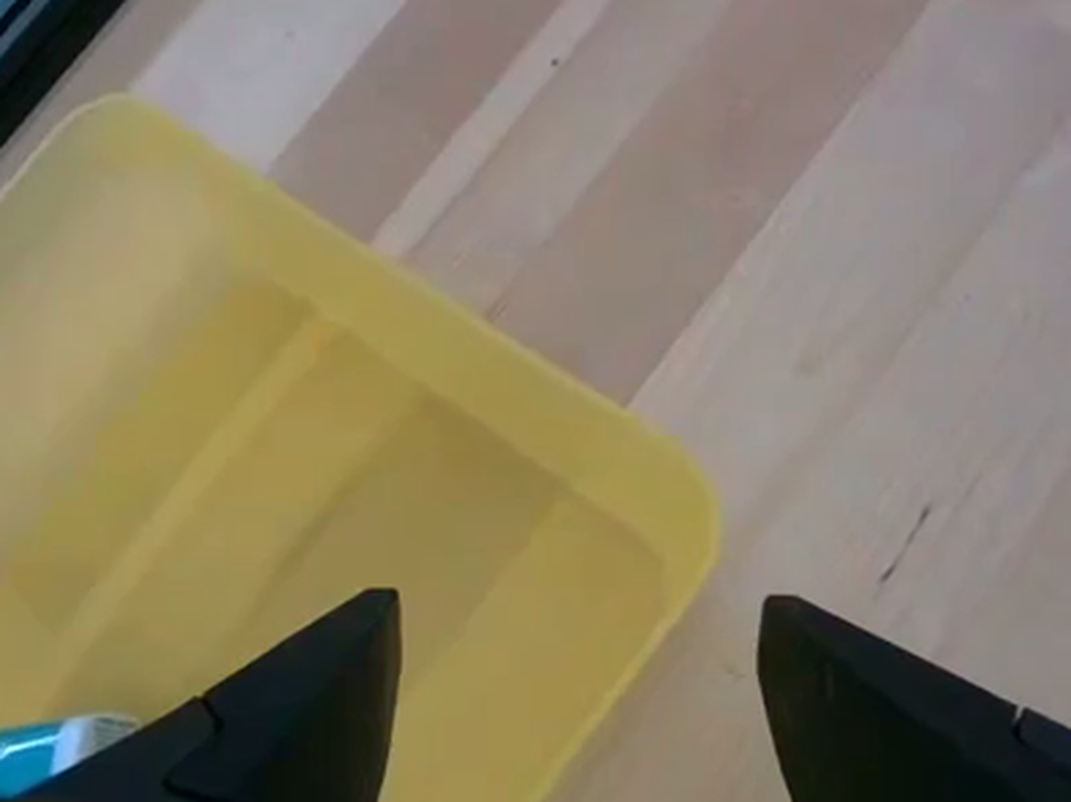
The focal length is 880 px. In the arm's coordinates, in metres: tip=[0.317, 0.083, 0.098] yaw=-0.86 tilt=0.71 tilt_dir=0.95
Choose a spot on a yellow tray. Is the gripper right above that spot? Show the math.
Yellow tray: at (436, 441)
Going straight down, the gripper lands at: (629, 702)
Gap right in the image ≈ -0.048 m
Gap up in the image ≈ 0.069 m
Image right, in the arm's axes = (cos(yaw), sin(yaw)) = (cos(-0.86), sin(-0.86)) = (0.652, -0.758)
Image up, in the arm's axes = (-sin(yaw), cos(yaw)) = (0.758, 0.652)
Move = gap right * image right + gap up * image up = -0.048 * (0.652, -0.758) + 0.069 * (0.758, 0.652) = (0.021, 0.081) m
Goal = tip + move = (0.317, 0.083) + (0.021, 0.081) = (0.338, 0.164) m
Distance to move = sqrt(0.021^2 + 0.081^2) = 0.084 m
Lined up (within 0.02 m)? 0.084 >= 0.02, so no
